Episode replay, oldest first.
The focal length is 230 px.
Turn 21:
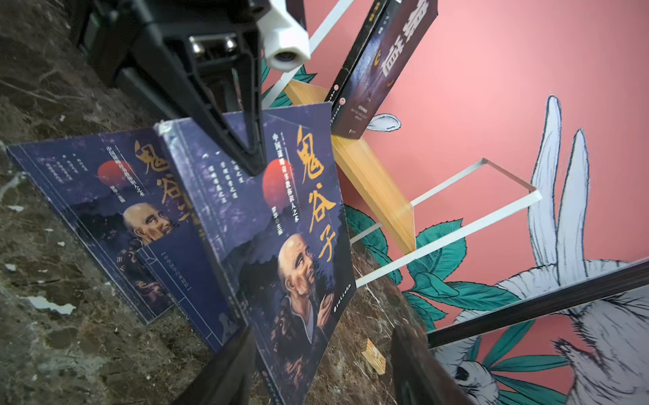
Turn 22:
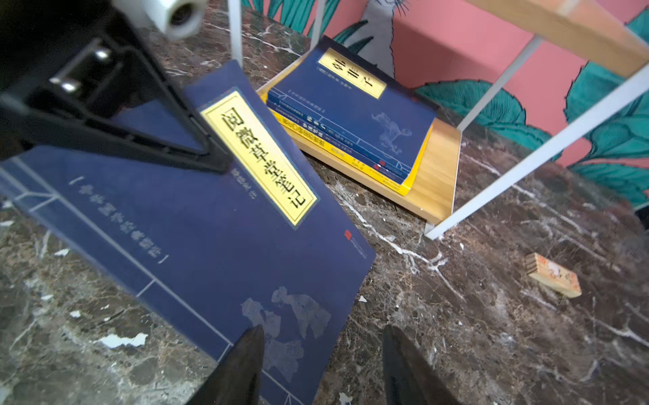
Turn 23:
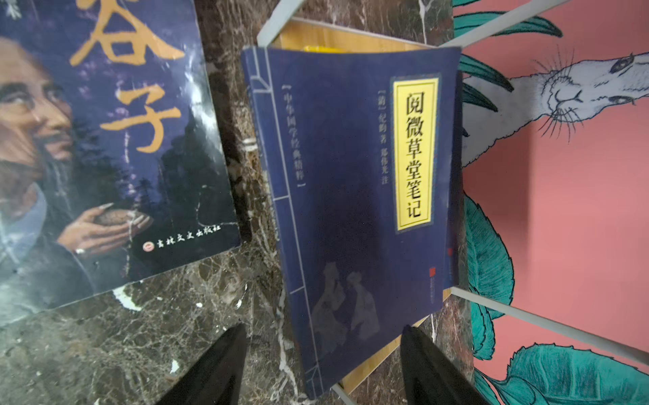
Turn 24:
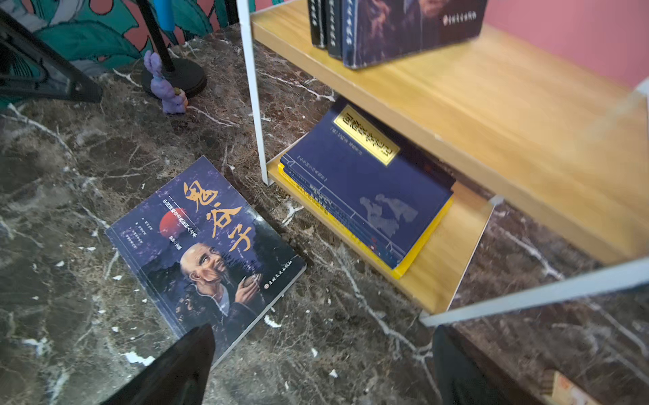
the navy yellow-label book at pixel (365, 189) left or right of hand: right
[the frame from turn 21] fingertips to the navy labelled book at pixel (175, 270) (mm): 233
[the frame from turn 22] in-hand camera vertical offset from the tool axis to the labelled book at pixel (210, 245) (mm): up 12
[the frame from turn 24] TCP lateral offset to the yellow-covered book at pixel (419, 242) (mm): right 121
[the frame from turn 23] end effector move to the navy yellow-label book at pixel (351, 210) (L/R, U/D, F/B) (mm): right 20, up 22, forward 68
